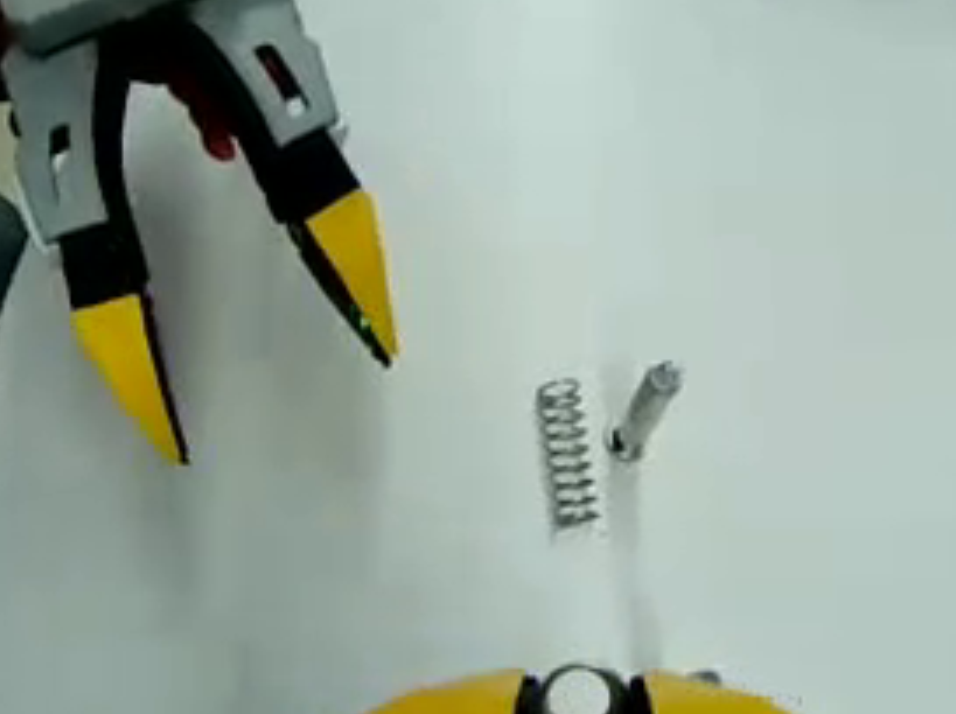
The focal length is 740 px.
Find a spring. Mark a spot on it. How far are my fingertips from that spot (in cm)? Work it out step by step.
Where the fingertips would meet: at (608, 665), depth ≈ 12.5 cm
Spring: at (562, 425), depth ≈ 26.4 cm
Forward = object depth - fingertip depth = 26.4 - 12.5 = 13.9 cm
Right of the fingertips ≈ -1.3 cm
Down from the fingertips ≈ -2.7 cm
Straight-line distance = sqrt(forward^2 + right^2 + down^2) = sqrt(13.9^2 + (-1.3)^2 + (-2.7)^2) = 14.2 cm
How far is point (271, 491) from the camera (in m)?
0.235
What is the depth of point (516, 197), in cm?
31.4
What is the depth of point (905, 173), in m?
0.366
